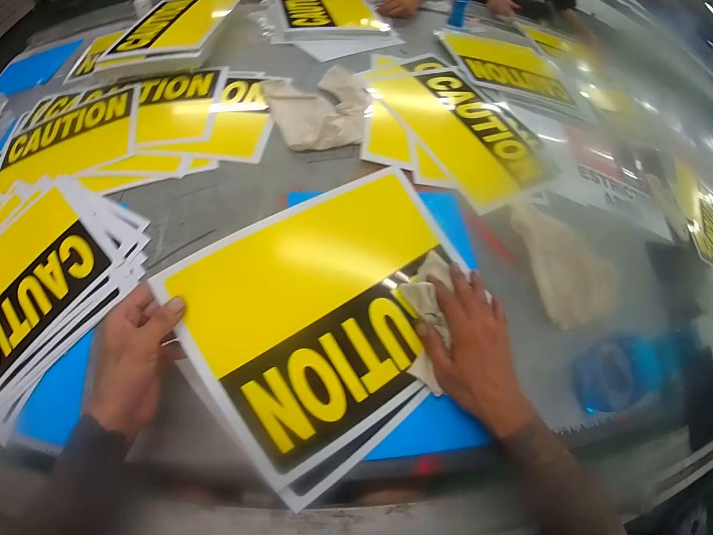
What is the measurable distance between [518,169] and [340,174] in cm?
32.2

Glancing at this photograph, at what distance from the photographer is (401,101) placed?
2.074ft

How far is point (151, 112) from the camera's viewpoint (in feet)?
1.831

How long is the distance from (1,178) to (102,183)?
28.7 centimetres

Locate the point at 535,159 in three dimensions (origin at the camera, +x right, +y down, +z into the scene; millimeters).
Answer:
(345, -208, 629)

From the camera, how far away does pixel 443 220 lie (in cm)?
51.6

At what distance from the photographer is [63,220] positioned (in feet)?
1.410

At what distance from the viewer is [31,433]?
291 millimetres

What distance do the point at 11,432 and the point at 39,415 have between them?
0.056 metres

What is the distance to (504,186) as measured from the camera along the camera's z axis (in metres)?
0.572

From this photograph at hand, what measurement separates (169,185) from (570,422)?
2.155ft

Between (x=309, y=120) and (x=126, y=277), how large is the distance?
37.1cm

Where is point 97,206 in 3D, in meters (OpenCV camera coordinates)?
(-0.379, -0.103, 0.453)

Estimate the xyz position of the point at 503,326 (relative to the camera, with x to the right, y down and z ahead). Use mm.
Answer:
(179, 66, 421)

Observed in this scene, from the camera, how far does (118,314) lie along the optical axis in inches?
11.67

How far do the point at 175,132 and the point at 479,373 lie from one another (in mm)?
566

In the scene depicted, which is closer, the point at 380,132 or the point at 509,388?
the point at 509,388

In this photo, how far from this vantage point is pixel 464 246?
1.641 feet

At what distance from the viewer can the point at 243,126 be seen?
56.4cm
